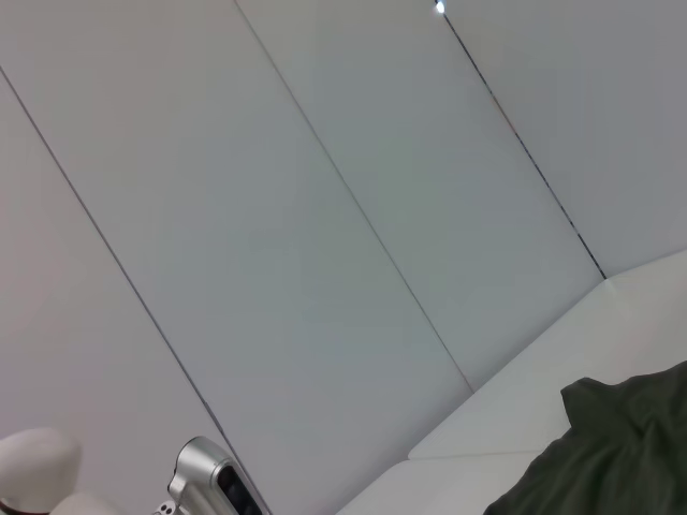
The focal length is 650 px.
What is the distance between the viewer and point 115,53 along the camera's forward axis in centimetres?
95.0

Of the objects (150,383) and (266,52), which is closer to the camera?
(150,383)

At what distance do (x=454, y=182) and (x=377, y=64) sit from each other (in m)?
0.249

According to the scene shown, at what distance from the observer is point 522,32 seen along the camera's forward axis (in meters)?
1.146

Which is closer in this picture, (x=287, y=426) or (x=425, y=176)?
(x=287, y=426)

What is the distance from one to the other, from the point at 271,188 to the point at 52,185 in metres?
0.308

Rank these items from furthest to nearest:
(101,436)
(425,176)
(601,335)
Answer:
(425,176) > (601,335) > (101,436)

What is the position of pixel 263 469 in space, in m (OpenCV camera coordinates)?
(-0.118, 0.289, 0.901)

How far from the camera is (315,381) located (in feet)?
3.183

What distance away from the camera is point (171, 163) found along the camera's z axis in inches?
37.52

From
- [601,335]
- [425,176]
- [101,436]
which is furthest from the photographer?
[425,176]

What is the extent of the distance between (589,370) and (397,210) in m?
0.414

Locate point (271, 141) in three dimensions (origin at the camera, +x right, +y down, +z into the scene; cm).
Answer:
(-12.4, -18.9, 103.4)

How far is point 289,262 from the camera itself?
1001 mm

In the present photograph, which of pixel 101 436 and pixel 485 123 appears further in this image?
pixel 485 123

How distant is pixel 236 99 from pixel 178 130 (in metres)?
0.110

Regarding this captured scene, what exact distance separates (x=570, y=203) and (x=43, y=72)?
3.020ft

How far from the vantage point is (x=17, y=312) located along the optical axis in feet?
2.679

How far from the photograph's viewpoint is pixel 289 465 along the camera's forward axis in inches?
36.20

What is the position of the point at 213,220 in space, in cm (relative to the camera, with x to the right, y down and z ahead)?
(-20.1, -5.9, 96.2)

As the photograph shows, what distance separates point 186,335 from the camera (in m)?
0.902

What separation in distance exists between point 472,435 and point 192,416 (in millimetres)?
378

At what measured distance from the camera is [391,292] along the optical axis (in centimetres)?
107.1
